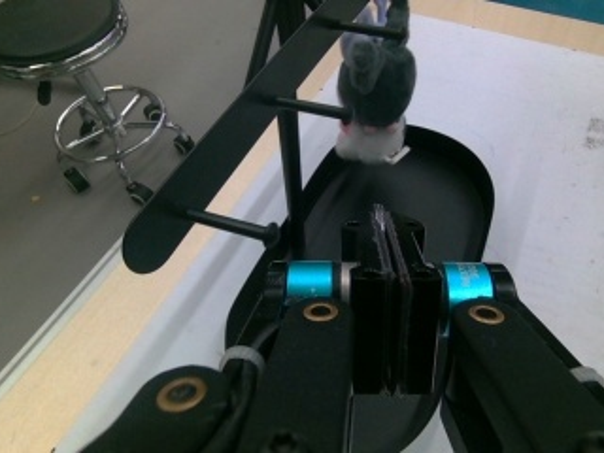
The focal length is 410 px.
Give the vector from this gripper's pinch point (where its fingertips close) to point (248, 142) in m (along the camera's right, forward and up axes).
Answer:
(-0.044, 0.068, 0.042)

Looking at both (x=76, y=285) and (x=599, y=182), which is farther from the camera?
(x=76, y=285)

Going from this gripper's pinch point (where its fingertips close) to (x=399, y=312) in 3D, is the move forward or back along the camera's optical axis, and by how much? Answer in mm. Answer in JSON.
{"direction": "back", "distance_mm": 31}

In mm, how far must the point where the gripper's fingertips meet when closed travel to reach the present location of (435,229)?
253

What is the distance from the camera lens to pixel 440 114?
42.7cm

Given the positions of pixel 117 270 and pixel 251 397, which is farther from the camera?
pixel 117 270

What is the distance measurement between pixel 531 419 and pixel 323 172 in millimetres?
325

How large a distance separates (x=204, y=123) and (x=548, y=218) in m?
1.239

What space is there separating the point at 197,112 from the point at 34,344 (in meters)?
0.836

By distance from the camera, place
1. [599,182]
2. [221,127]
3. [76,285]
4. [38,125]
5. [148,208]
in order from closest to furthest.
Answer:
[148,208], [221,127], [599,182], [76,285], [38,125]

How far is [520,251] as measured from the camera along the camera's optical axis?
32.8 cm

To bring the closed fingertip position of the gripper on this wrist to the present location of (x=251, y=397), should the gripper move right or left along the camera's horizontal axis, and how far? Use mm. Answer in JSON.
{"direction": "left", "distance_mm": 28}

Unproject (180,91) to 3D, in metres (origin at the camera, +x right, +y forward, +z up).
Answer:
(-0.432, 1.502, 0.484)

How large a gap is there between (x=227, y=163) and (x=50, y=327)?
42.61 inches

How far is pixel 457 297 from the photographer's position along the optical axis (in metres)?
0.081

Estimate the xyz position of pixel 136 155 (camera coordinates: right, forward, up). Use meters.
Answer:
(-0.520, 1.343, 0.225)

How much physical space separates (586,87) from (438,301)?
1.604 ft

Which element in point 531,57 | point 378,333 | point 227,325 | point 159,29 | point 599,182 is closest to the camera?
point 378,333

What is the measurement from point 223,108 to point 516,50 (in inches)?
43.92

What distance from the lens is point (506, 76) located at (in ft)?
1.481

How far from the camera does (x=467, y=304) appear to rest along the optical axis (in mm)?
73

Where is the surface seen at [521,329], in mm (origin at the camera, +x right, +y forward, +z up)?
(37, 65, -17)

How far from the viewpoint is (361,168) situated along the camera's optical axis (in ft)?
1.281

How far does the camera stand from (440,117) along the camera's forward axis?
424 mm

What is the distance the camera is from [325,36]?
21.2 cm

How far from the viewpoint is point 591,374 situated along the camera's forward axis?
0.199 ft

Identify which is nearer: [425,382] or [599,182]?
[425,382]
